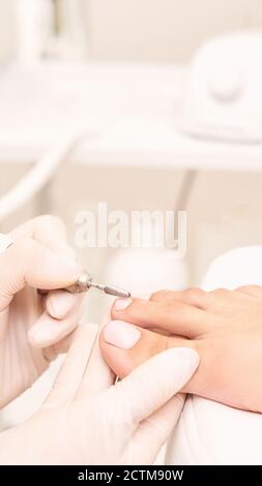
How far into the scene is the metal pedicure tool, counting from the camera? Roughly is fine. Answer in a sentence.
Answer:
I'd say 524 mm.
